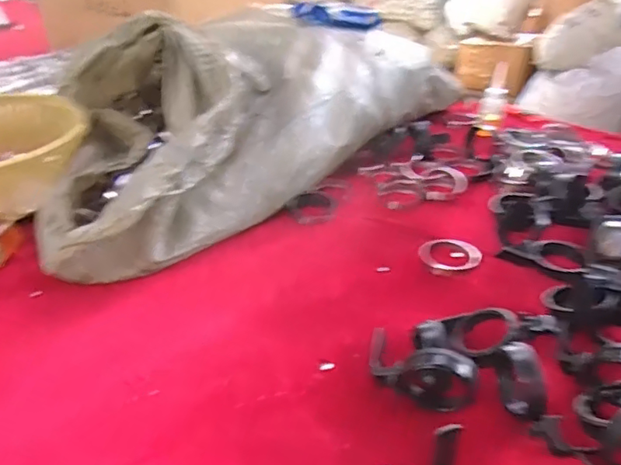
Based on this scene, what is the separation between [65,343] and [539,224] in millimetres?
636

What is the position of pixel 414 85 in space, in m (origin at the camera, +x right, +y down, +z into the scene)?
(0.235, -0.333, 1.247)

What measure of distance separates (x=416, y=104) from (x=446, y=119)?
0.332 feet

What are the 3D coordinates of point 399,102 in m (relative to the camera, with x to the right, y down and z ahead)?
(0.188, -0.276, 1.175)

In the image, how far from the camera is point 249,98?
1.04 m

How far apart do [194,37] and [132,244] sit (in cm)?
40.2

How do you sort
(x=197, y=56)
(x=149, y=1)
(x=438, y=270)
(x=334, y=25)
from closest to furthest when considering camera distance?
(x=438, y=270), (x=197, y=56), (x=334, y=25), (x=149, y=1)

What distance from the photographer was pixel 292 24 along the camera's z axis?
128.7 cm

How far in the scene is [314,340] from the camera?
0.65 meters

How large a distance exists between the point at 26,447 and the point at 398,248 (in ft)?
1.70

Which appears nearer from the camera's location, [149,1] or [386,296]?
[386,296]

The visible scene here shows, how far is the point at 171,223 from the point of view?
0.76 meters

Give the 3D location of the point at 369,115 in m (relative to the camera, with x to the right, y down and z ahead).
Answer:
(0.113, -0.224, 1.053)

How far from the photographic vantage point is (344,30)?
4.002ft

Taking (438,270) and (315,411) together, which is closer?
(315,411)

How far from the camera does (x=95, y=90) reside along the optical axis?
1012mm

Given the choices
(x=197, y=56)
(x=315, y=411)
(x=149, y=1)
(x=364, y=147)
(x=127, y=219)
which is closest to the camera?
(x=315, y=411)

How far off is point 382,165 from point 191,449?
666mm

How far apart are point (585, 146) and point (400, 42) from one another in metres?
0.49

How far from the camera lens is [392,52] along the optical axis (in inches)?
48.82

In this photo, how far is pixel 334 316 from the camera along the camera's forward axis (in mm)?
682

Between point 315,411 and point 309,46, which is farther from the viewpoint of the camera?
point 309,46

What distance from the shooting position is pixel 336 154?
99.7cm
